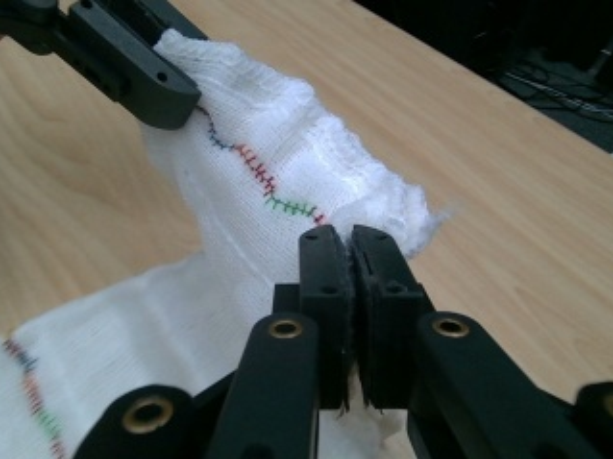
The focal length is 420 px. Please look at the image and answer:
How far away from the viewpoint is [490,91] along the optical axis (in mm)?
386

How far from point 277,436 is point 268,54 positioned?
0.386m

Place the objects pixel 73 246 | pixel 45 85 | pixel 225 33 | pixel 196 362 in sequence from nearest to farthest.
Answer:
pixel 196 362 → pixel 73 246 → pixel 45 85 → pixel 225 33

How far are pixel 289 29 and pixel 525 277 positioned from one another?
32.3cm

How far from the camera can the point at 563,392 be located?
0.674 feet

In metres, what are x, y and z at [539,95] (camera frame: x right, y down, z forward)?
(0.943, -0.546, 1.680)

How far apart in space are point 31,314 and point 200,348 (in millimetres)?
86

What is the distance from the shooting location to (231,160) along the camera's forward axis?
0.114 meters

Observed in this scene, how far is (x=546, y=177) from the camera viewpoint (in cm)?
31.4

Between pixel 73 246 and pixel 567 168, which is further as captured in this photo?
pixel 567 168

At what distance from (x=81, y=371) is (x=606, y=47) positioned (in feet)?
7.240

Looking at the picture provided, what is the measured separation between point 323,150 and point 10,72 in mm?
338

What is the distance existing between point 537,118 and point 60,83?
0.398 m

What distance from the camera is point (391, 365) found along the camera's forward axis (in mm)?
74

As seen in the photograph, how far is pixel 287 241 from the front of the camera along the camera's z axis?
0.099 m

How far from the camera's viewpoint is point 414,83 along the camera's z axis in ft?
1.246

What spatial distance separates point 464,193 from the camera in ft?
0.959

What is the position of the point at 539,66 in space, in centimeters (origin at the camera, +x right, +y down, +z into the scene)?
(102.7, -72.2, 182.9)

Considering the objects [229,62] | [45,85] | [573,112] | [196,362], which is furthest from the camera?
[573,112]

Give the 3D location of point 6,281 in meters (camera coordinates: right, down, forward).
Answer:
(-0.153, 0.027, 0.213)

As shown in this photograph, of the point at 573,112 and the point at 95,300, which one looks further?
the point at 573,112

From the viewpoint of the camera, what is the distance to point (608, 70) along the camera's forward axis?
1.760 m

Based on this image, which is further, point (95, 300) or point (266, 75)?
point (95, 300)
